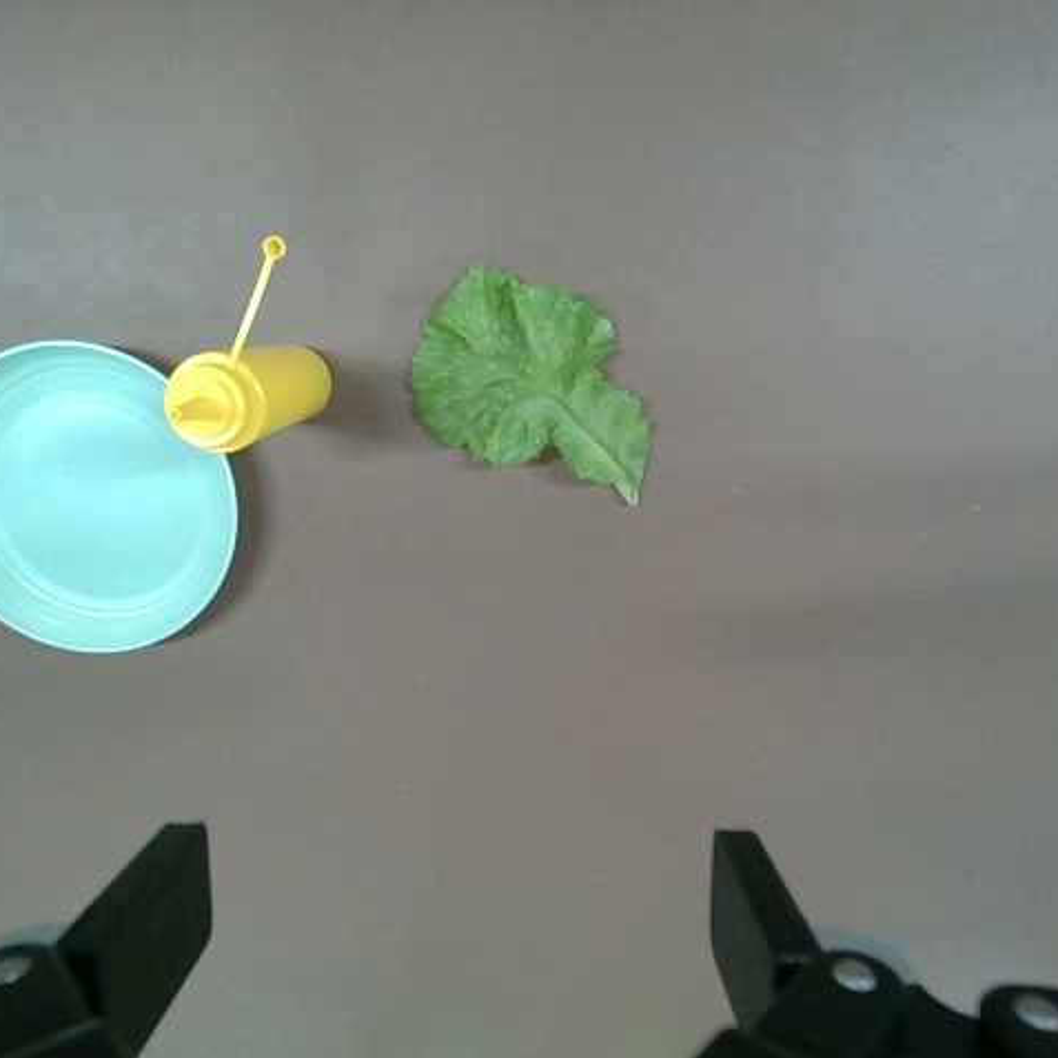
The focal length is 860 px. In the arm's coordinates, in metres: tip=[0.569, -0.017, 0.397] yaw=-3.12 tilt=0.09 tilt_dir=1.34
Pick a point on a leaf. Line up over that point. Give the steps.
Leaf: at (511, 387)
Going straight down, the gripper lands at: (516, 500)
Error right in the picture: about -0.001 m
Error up in the picture: about 0.073 m
Picture right, in the arm's axes = (cos(yaw), sin(yaw)) = (cos(-3.12), sin(-3.12)) = (-1.000, -0.022)
Picture up, in the arm's axes = (-sin(yaw), cos(yaw)) = (0.022, -1.000)
Move = error right * picture right + error up * picture up = -0.001 * (-1.000, -0.022) + 0.073 * (0.022, -1.000) = (0.003, -0.073) m
Goal = tip + move = (0.569, -0.017) + (0.003, -0.073) = (0.572, -0.090) m
Distance to move = sqrt(0.003^2 + (-0.073)^2) = 0.073 m
Lined up before moving (within 0.02 m)? 0.073 >= 0.02, so no
